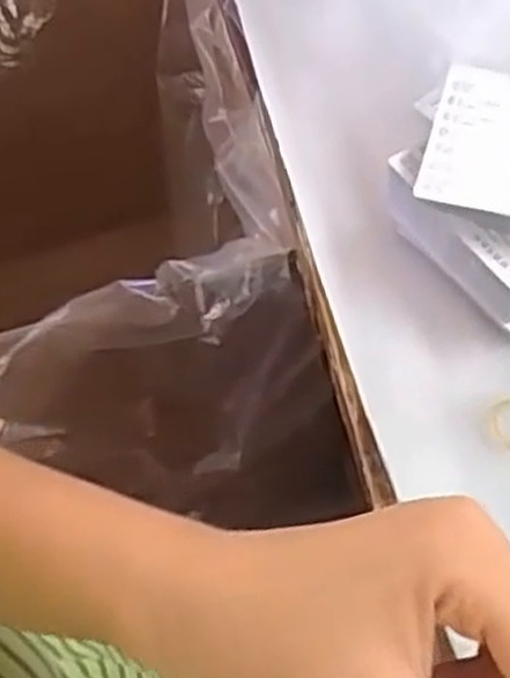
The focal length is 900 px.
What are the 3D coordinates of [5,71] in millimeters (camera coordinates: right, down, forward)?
(-265, -287, 966)

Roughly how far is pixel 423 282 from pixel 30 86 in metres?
0.655

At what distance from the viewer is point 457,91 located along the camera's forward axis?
0.450 metres

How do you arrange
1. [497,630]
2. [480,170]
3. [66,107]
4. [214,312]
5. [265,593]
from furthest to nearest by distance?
[66,107], [214,312], [480,170], [265,593], [497,630]

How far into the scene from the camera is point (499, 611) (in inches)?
8.53

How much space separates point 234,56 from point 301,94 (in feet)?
0.991

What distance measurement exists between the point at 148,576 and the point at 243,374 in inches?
19.70

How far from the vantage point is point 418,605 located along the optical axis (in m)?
0.221

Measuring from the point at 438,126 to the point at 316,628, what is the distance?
287 mm

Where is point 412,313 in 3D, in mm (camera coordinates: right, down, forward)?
(84, -14, 479)

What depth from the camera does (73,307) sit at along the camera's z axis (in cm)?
68.5

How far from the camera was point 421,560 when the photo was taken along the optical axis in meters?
0.224

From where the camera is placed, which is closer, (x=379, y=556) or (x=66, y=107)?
(x=379, y=556)

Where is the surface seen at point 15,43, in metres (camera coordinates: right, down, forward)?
(-0.250, -0.311, 0.945)

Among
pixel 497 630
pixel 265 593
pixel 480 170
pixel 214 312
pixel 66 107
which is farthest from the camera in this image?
pixel 66 107

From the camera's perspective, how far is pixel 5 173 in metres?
1.038

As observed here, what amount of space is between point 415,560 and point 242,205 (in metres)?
0.598

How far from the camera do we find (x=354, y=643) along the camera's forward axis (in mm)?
224

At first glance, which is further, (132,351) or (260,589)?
(132,351)

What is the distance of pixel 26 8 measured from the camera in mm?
986

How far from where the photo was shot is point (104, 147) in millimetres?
1022

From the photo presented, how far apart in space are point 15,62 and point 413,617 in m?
0.877
